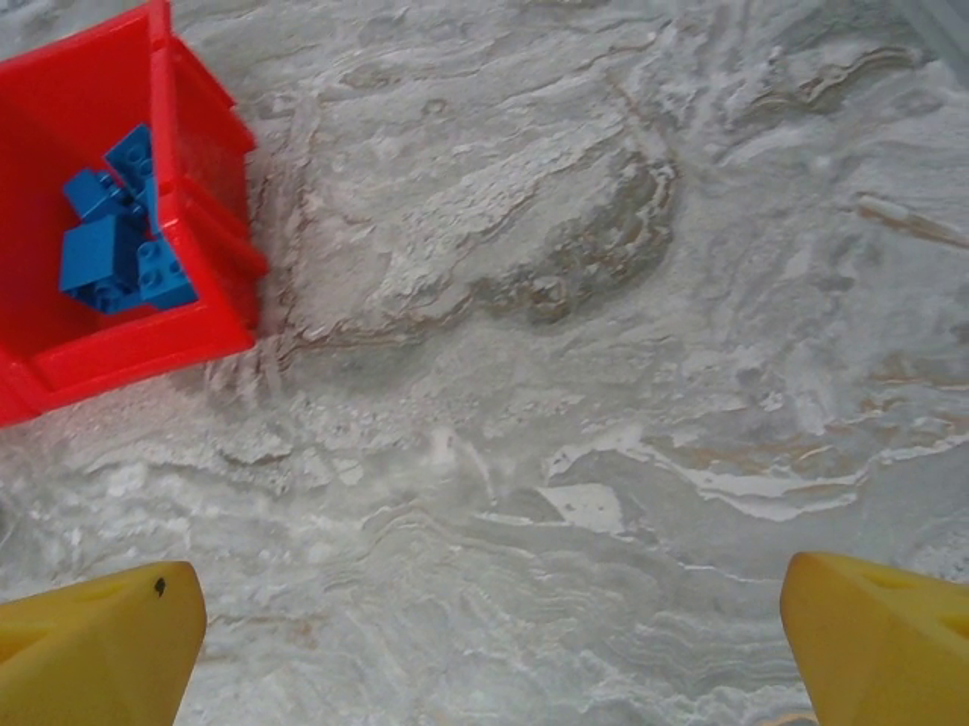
- depth of the small blue lego located at (99,256) (inches): 12.1
- L/R offset to the small blue lego located at (99,256) (inches; positive means right): -8.0
